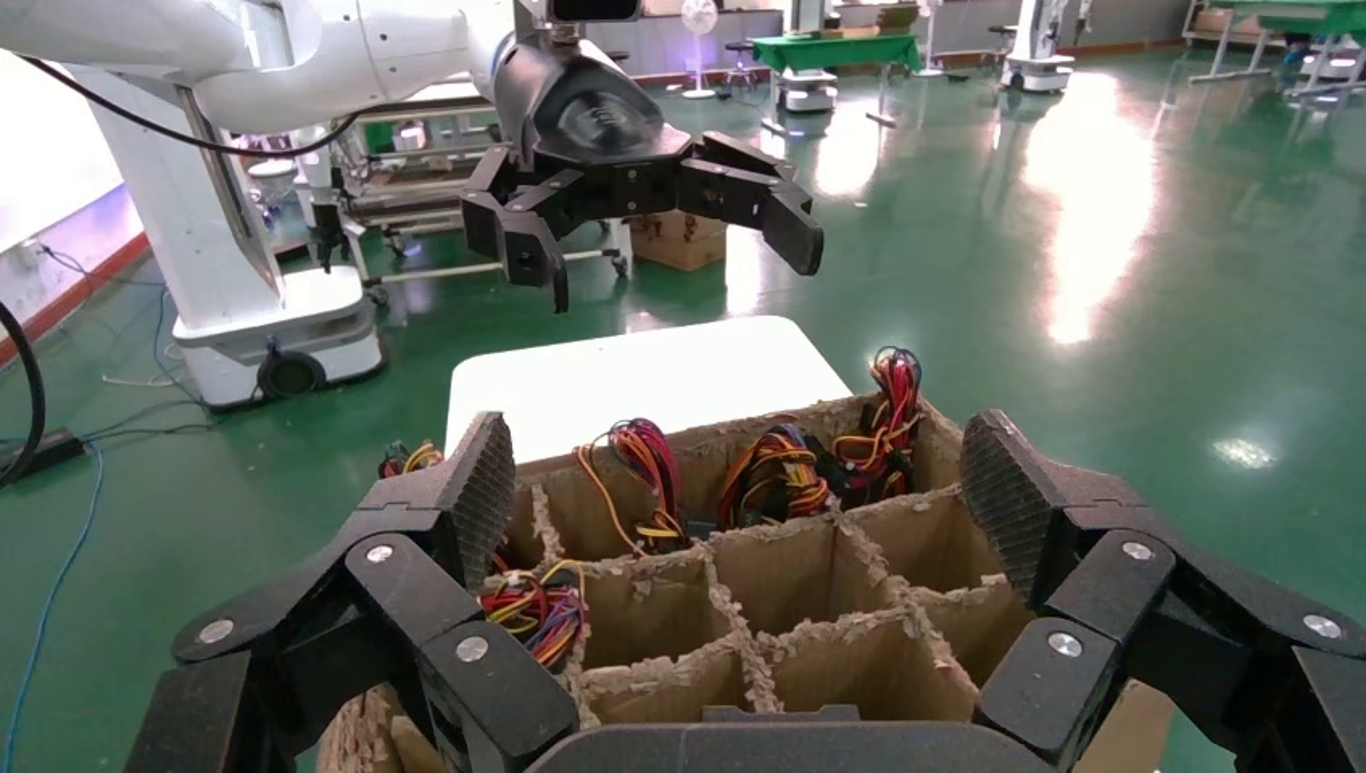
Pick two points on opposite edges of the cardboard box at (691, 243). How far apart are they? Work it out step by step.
Real size: about 40.9 cm
Endpoints: (632, 229), (725, 252)
Size in the image = sqrt((725 - 632)^2 + (252 - 229)^2) = 96 px
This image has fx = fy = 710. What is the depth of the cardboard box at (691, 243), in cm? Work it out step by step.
Distance = focal length * real size / size in the image = 710 * 40.9 / 96 = 302.5 cm
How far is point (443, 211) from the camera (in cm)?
293.9
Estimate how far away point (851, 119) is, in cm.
513.1
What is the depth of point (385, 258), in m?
3.323
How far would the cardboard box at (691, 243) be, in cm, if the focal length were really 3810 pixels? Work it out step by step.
Distance = focal length * real size / size in the image = 3810 * 40.9 / 96 = 1623.2 cm
